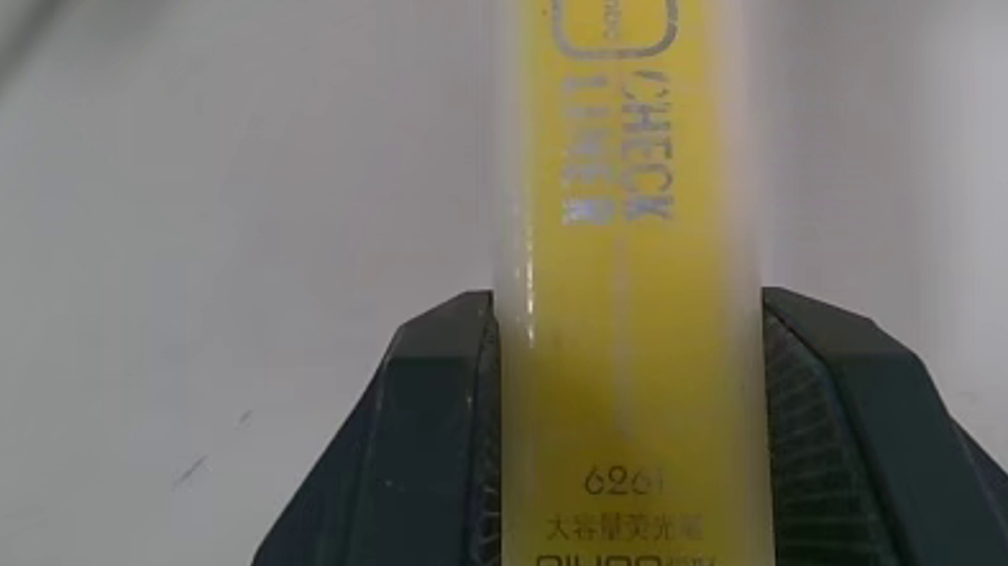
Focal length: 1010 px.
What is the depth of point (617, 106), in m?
0.089
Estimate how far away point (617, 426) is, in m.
0.086
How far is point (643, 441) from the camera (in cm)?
8.5
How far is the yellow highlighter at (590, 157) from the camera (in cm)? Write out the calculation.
True size ~ 2.1 cm
Opposite edges: (506, 160), (741, 154)
Size in the image = sqrt((741 - 506)**2 + (160 - 154)**2) = 235 px
Distance = focal length * true size / size in the image = 1010 * 2.1 / 235 = 9.0 cm
